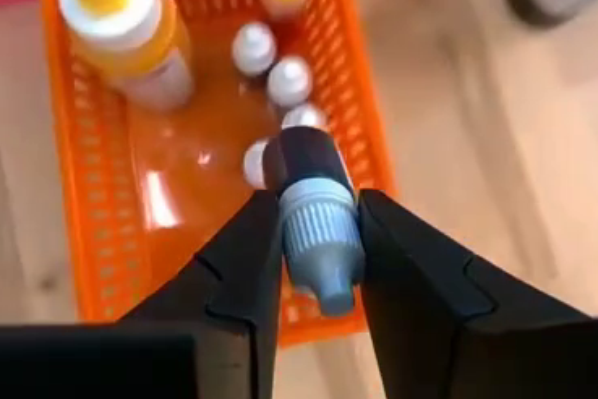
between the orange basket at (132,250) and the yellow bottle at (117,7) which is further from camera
The orange basket
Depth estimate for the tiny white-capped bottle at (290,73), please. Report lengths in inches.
7.9 inches
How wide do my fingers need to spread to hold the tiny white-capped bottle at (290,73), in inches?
0.8 inches
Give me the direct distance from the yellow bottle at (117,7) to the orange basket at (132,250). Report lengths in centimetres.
11.0 centimetres
